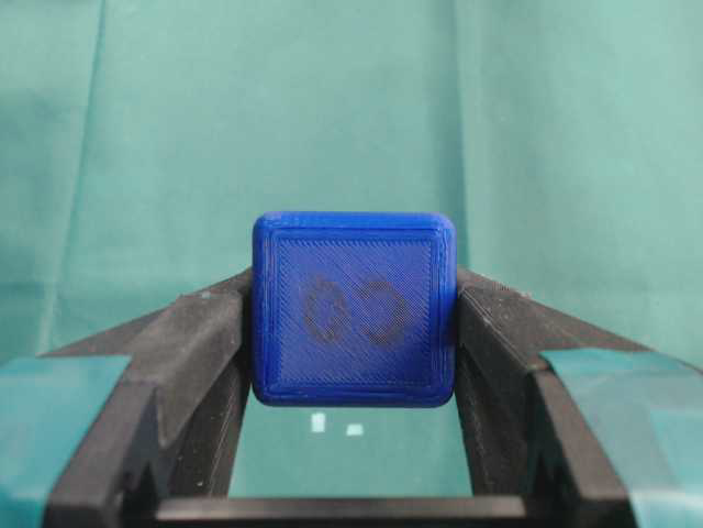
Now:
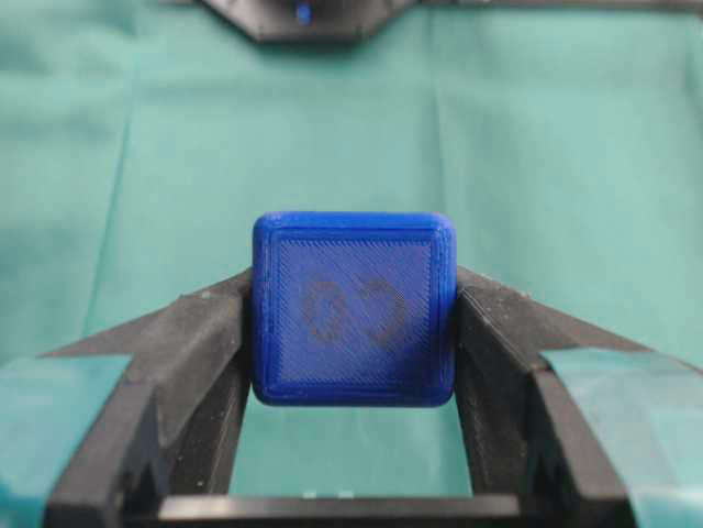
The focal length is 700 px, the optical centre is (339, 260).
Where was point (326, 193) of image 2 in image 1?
[327, 61]
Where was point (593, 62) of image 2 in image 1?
out of view
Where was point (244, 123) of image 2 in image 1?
out of view
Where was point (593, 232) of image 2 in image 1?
[615, 107]
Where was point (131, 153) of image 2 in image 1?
[111, 15]
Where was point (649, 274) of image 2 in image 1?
[672, 153]
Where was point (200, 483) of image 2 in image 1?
on the gripper
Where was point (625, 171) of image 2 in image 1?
[655, 36]
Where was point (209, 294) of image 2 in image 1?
on the gripper
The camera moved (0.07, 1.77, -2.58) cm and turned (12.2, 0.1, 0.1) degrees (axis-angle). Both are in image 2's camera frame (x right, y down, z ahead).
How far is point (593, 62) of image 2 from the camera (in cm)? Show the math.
In image 1: out of view, so can't triangulate
Depth by eye ≈ 56.5 cm
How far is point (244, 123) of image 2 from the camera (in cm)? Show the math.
In image 1: out of view, so can't triangulate
Depth by eye ≈ 52.6 cm
